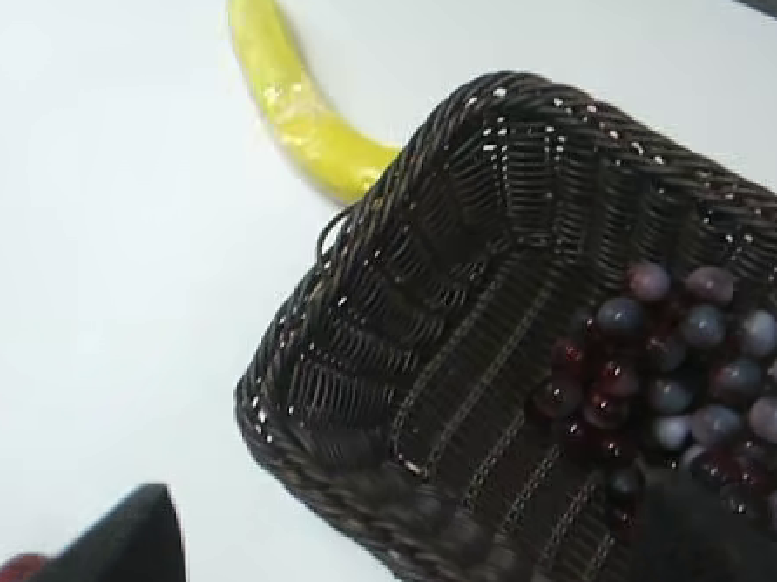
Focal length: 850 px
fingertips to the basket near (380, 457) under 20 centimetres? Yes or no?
No
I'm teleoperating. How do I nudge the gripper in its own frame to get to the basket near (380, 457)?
0.9 centimetres to the left, 12.8 centimetres down, 24.6 centimetres forward
